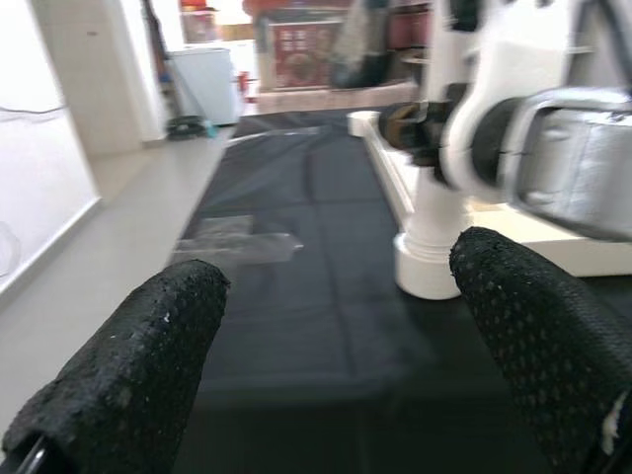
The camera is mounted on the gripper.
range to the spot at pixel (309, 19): 108 cm
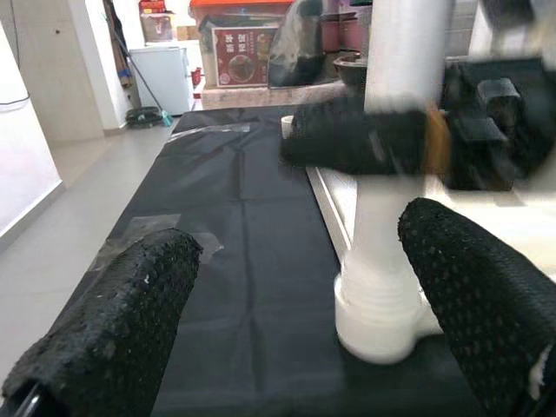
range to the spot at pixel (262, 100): 112 cm
